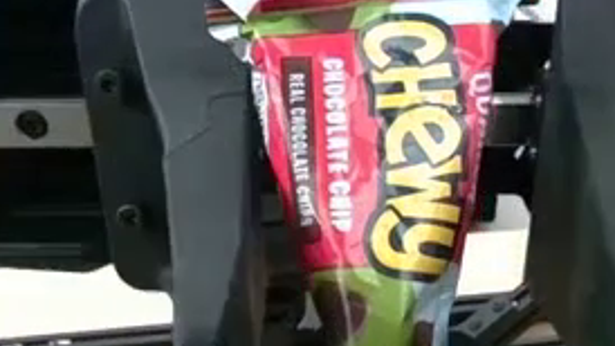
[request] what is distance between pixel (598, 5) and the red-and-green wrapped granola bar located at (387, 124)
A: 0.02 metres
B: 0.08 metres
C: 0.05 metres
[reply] C
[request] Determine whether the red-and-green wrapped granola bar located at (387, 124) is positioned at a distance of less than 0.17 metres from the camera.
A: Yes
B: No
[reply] A
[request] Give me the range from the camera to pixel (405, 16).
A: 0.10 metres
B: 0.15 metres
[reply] A
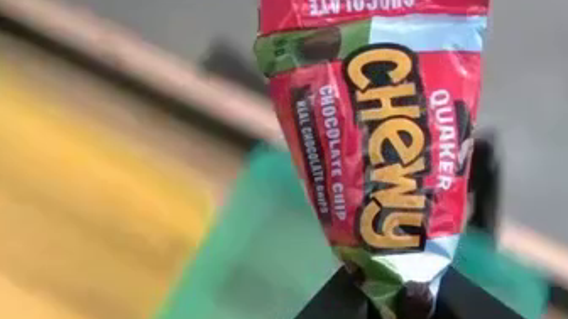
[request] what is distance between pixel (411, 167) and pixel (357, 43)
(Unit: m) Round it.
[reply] 0.02 metres
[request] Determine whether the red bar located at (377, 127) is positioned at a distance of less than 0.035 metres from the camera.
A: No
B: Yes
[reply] A
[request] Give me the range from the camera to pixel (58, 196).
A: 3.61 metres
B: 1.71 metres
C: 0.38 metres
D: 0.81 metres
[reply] C
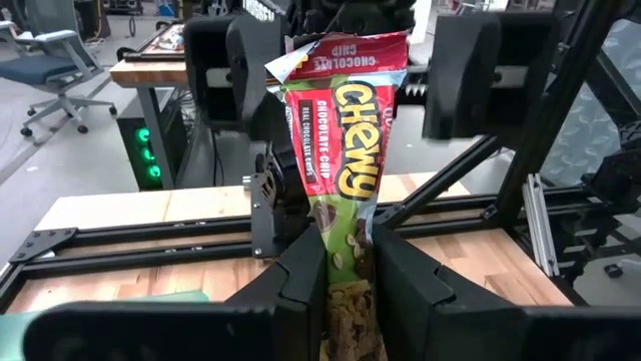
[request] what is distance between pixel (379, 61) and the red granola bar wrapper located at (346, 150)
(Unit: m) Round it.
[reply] 0.03 metres
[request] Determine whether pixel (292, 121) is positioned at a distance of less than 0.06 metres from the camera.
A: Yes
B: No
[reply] B
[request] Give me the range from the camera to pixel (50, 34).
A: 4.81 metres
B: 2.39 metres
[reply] B
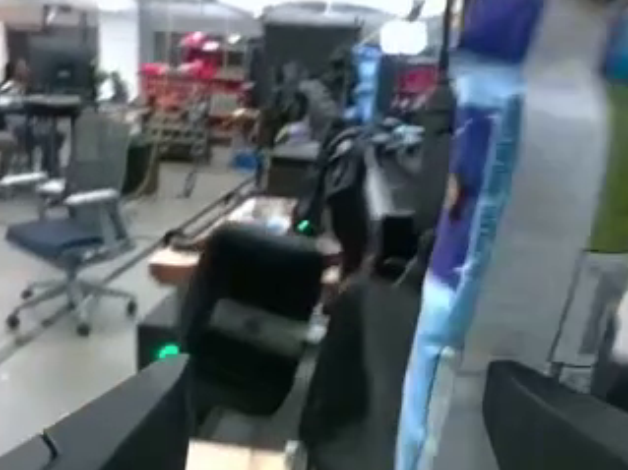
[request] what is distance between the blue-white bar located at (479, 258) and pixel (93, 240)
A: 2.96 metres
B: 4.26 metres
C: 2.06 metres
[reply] B
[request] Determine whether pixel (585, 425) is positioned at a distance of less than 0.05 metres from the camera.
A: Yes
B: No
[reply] B
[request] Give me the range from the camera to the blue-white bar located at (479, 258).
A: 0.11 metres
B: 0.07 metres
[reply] A
